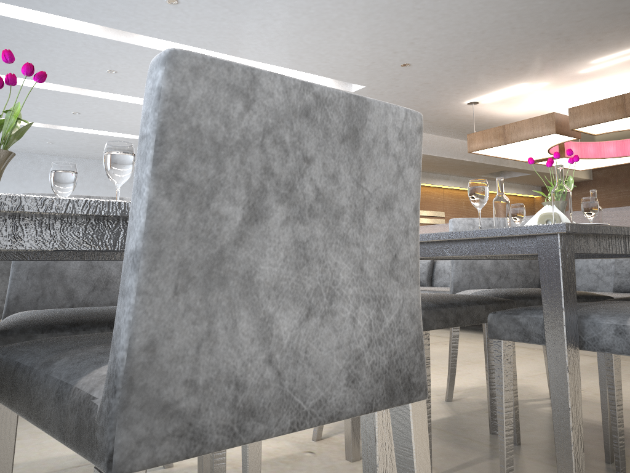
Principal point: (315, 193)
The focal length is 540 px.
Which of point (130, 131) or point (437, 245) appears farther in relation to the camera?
point (130, 131)

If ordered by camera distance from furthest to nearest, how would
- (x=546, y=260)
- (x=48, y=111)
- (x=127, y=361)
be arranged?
(x=48, y=111), (x=546, y=260), (x=127, y=361)

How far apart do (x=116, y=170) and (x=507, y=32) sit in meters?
4.36

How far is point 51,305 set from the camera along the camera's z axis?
1.40 meters

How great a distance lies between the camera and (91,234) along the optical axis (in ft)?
2.16

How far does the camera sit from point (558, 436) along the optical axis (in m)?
1.05

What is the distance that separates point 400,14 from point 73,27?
2.67 meters

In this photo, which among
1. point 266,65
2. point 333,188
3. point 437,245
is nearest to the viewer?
point 333,188

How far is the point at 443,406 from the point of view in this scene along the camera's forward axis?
7.10 feet

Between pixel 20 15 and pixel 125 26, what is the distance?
786mm

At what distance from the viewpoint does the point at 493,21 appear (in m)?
4.38

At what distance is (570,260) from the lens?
108 cm

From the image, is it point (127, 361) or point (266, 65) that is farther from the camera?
point (266, 65)

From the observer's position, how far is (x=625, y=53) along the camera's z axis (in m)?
5.08

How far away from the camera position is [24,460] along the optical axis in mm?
1601

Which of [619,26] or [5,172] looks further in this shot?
[5,172]

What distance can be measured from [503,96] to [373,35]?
7.91ft

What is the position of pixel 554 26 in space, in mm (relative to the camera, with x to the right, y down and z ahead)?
(1973, -1376, 4490)

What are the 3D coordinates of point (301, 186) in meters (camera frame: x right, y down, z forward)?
(-0.02, -0.01, 0.60)

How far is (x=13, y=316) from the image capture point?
1189 mm

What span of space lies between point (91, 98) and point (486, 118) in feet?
16.2

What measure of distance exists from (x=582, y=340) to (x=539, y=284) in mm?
1263

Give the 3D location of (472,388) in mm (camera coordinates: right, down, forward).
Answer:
(718, 889, 2486)
